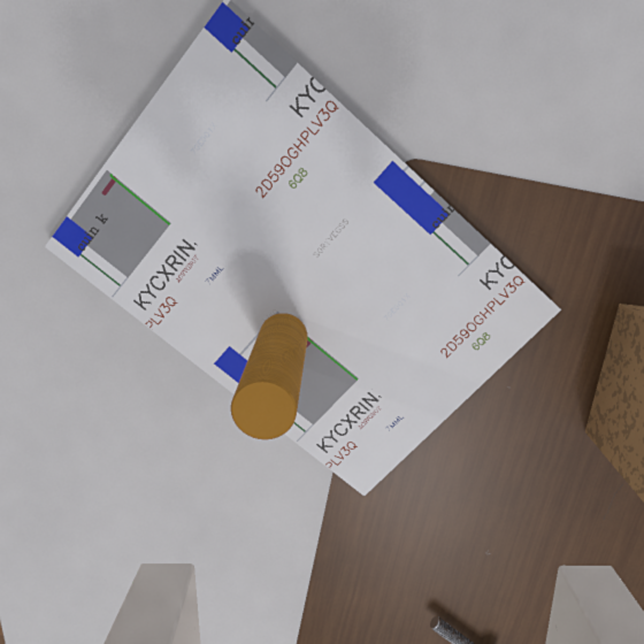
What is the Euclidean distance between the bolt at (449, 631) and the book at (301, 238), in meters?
roughly 0.245 meters
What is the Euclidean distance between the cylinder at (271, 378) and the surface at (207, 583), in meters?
roughly 0.203 meters
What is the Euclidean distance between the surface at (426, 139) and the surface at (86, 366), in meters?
roughly 0.208 meters
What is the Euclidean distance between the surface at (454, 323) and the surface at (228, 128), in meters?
roughly 0.141 meters
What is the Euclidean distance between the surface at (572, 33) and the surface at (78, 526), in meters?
roughly 0.362 meters
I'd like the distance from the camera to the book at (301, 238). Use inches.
roughly 10.8 inches
